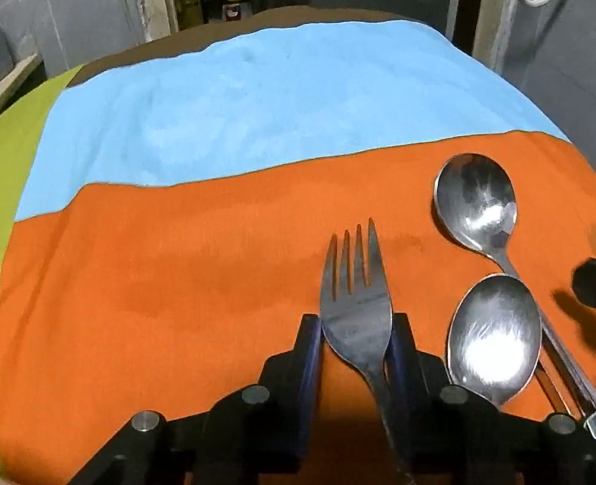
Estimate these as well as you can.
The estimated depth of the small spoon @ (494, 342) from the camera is 0.10 m.
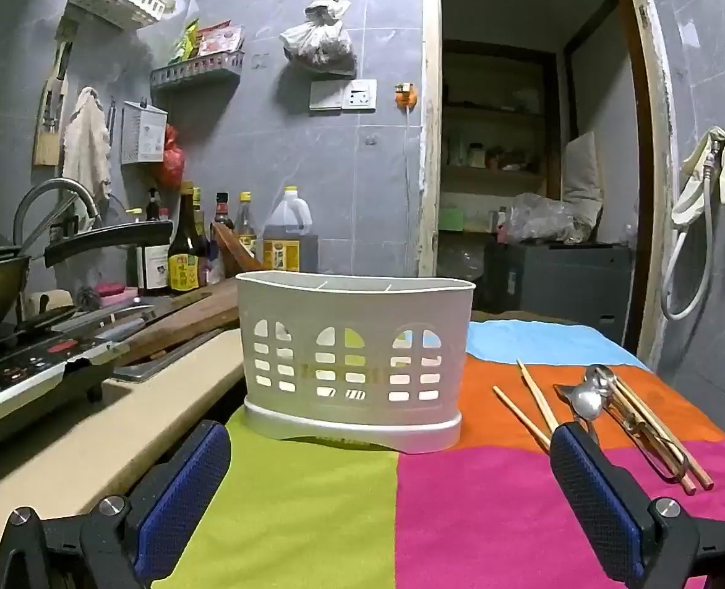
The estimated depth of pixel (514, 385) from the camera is 0.39 m.
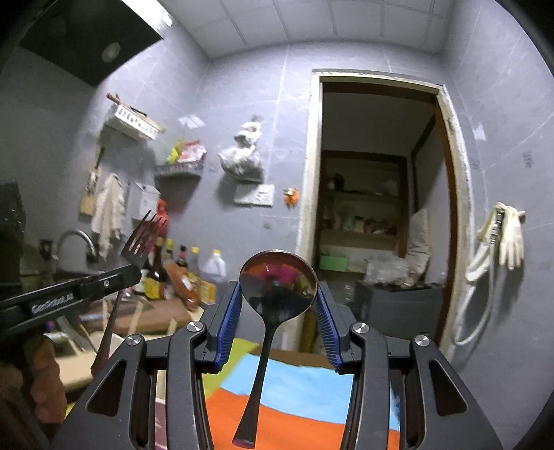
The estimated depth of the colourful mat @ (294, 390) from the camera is 0.34 m.
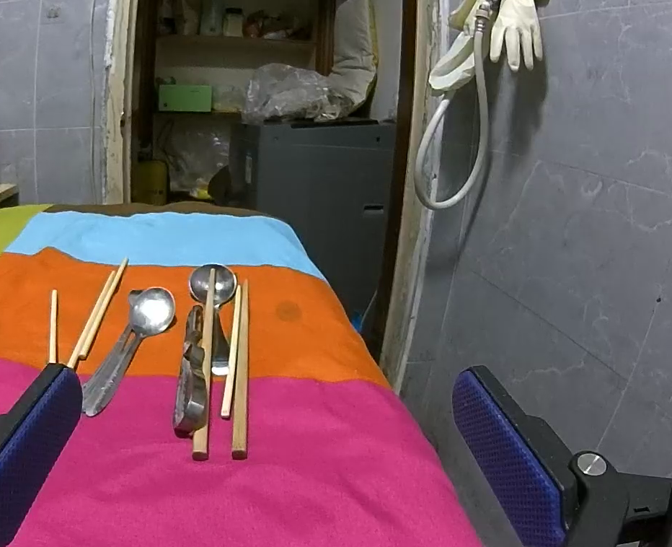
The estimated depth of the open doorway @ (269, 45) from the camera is 2.00 m.
